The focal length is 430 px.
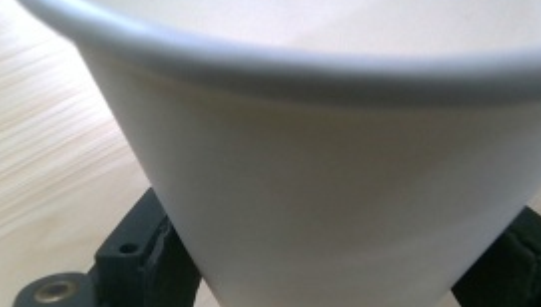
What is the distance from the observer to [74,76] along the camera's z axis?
9.13 inches

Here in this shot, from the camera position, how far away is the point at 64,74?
0.24 meters

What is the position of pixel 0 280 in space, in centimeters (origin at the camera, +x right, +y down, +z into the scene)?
(-9.2, 4.4, 14.7)

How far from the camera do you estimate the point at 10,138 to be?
0.664 ft

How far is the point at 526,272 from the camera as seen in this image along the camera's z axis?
0.07 m

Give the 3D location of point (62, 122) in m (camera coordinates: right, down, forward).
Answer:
(-0.098, -0.014, 0.207)

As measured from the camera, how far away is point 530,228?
7.3 centimetres

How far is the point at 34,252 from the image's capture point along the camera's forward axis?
0.15m

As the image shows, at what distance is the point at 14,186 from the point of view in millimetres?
179

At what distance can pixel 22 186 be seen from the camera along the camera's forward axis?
0.18 metres

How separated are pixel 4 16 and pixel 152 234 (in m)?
0.29

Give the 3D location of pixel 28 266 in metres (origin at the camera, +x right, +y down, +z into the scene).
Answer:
(-0.084, 0.040, 0.150)

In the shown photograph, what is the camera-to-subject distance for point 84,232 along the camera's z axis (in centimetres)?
15.9
